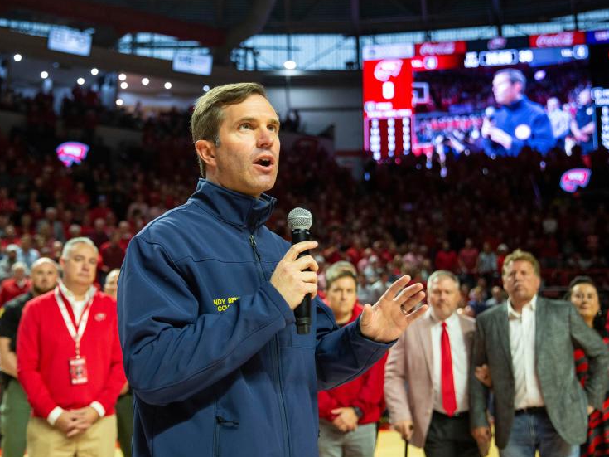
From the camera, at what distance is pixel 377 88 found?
67.1 feet

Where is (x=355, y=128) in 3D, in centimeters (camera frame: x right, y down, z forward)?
(173, -341, 2492)

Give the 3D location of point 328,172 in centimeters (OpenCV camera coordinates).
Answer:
(68, -158, 2071)

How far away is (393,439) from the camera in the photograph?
777 centimetres

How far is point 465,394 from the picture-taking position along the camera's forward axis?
4.75 meters

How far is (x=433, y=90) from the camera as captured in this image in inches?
827

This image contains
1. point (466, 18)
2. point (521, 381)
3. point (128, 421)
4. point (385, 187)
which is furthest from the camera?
point (466, 18)

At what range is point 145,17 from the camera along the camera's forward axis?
21348mm

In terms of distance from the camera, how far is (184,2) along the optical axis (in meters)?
24.4

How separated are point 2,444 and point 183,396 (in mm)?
4022

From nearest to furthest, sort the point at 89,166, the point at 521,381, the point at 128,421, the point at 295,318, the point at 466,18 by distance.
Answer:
1. the point at 295,318
2. the point at 521,381
3. the point at 128,421
4. the point at 89,166
5. the point at 466,18

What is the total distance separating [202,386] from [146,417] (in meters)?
0.22

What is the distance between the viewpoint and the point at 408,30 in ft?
82.2

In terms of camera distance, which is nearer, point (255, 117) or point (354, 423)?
point (255, 117)

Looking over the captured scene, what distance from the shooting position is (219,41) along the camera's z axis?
23.2 metres

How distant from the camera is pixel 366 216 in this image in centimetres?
1770

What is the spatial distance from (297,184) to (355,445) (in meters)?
15.1

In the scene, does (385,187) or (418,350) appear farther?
(385,187)

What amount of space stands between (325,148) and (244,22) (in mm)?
4637

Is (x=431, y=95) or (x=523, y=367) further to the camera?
(x=431, y=95)

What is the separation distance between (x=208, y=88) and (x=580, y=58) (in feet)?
36.7

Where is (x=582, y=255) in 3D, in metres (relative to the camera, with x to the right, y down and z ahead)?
(5.62, 0.54, 14.91)

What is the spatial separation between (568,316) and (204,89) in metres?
21.3
